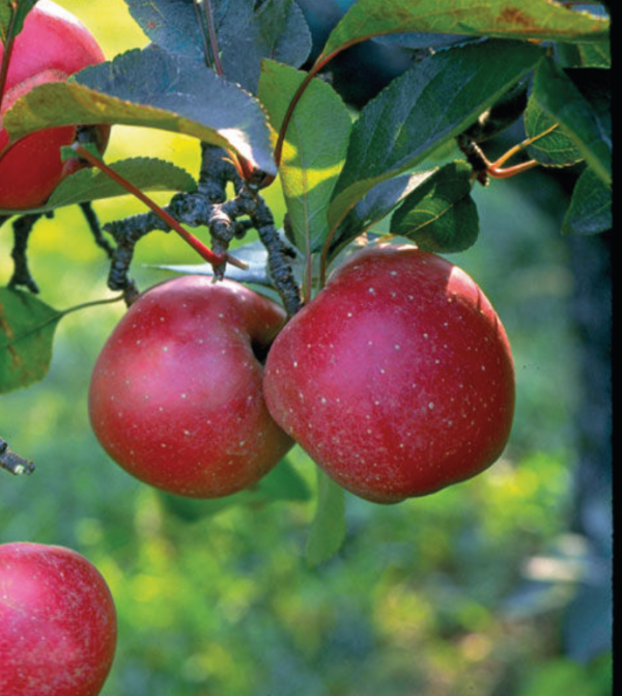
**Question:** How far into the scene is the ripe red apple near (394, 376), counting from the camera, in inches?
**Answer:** 18.9

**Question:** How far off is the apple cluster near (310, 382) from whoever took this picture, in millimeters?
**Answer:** 487

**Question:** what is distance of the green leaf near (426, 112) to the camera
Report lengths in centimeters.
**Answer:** 45.1

